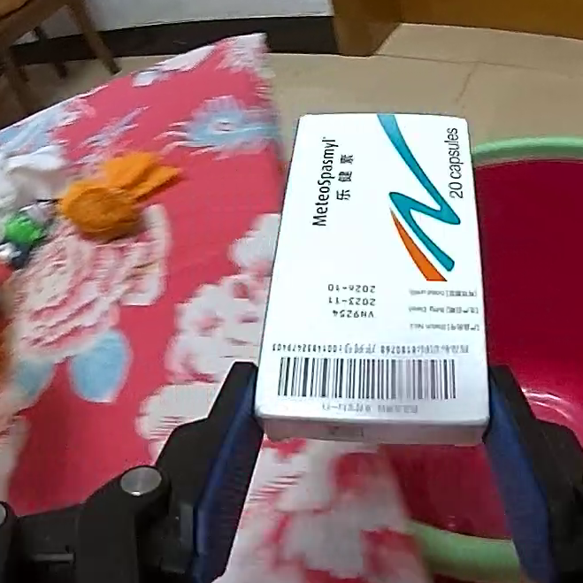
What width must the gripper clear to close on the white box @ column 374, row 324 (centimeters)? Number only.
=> 4.8
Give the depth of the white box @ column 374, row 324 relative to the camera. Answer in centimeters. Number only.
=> 11.7
